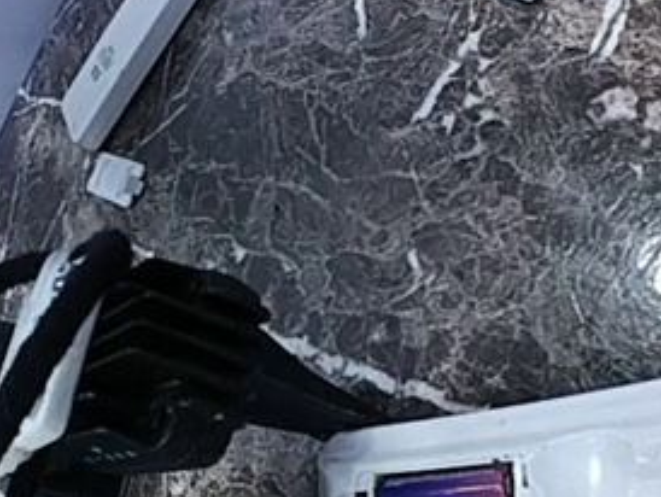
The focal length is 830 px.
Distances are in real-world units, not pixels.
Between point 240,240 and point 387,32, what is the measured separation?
0.342ft

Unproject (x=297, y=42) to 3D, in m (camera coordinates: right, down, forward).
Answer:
(-0.013, -0.090, 0.353)

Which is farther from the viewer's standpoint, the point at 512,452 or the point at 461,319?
the point at 461,319

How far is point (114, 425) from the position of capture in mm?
136

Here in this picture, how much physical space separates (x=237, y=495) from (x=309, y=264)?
9.0 cm

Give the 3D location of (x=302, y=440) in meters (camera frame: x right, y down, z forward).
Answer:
(-0.009, 0.066, 0.281)

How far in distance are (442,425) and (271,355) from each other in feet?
0.168

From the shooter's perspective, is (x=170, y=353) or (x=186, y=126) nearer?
(x=170, y=353)

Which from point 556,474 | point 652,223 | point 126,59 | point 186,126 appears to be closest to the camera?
point 556,474

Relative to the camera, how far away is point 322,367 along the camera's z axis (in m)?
0.286

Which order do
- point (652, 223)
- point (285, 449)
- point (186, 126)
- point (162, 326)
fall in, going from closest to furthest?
point (162, 326) → point (652, 223) → point (285, 449) → point (186, 126)

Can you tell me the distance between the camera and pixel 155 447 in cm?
13.3

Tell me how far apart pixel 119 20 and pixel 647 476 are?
39.4 centimetres

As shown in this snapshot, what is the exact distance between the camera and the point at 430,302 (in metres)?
0.260

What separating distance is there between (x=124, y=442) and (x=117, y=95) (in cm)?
34.1

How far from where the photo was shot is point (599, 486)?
0.179 m

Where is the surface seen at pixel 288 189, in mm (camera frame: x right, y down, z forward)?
(-17, -23, 329)

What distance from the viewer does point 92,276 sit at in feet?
0.436

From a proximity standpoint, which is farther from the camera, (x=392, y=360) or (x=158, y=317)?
(x=392, y=360)

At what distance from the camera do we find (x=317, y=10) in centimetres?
35.2

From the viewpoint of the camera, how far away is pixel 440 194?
0.270 m

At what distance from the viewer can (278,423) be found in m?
0.245

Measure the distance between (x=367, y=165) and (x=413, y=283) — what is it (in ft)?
0.175
